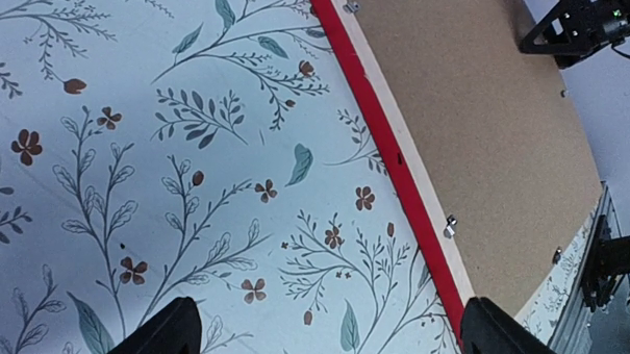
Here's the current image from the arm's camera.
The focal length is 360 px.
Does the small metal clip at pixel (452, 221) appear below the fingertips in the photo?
no
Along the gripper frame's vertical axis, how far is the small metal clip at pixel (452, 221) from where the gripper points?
down 6.9 centimetres
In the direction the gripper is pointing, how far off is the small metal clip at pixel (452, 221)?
13.1 centimetres
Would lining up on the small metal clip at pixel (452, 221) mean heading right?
yes
